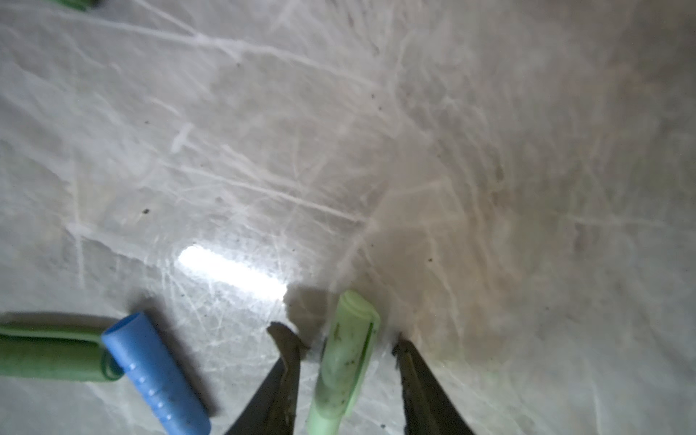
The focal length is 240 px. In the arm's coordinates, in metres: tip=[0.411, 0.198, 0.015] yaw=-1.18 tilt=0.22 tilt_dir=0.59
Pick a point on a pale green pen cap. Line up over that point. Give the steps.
Pale green pen cap: pixel (353, 330)
Spot straight below the gripper: (344, 356)
Error right in the image ≈ 0.004 m
Error up in the image ≈ 0.017 m
Image right, in the arm's axes = (cos(yaw), sin(yaw)) = (cos(-1.18), sin(-1.18)) = (0.381, -0.925)
Image up, in the arm's axes = (-sin(yaw), cos(yaw)) = (0.925, 0.381)
Move = error right · image right + error up · image up = 0.004 · (0.381, -0.925) + 0.017 · (0.925, 0.381) = (0.017, 0.003) m
Goal = tip + move = (0.411, 0.198) + (0.017, 0.003) = (0.428, 0.201) m
Length of the move = √(0.017² + 0.003²) = 0.017 m
Lined up before the move (within 0.02 m)? 0.017 < 0.02, so yes
